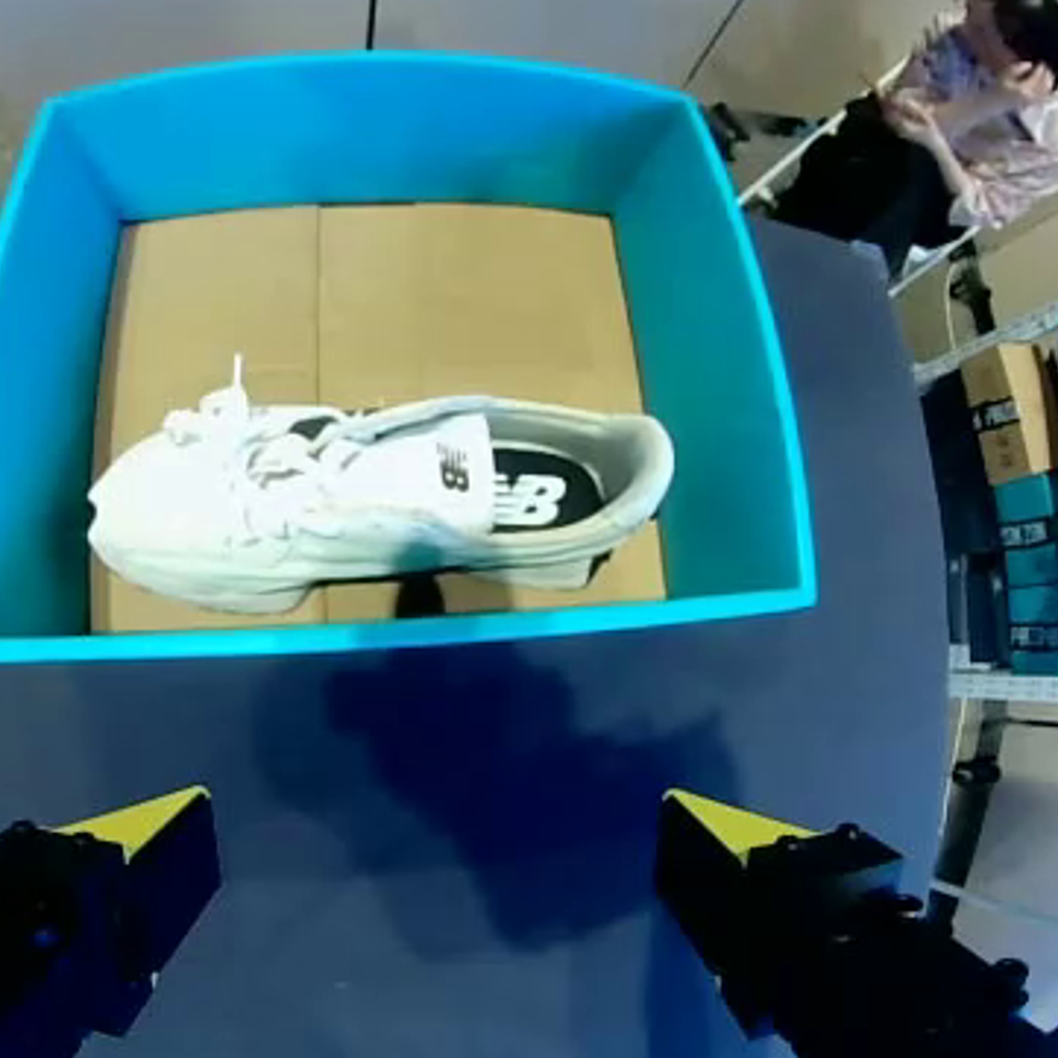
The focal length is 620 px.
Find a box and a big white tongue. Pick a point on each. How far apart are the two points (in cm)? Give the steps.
Box: at (344, 127), depth ≈ 29.0 cm
Big white tongue: at (435, 470), depth ≈ 25.6 cm
Difference across the image ≈ 22.6 cm
Depth difference = 29.0 - 25.6 = 3.4 cm
Total distance = √(difference across the image² + depth difference²) = √(22.6² + 3.4²) = 22.9 cm
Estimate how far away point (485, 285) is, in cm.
37.5
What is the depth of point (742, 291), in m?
0.262
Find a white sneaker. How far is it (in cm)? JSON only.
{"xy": [238, 508], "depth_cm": 26.0}
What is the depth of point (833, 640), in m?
0.395
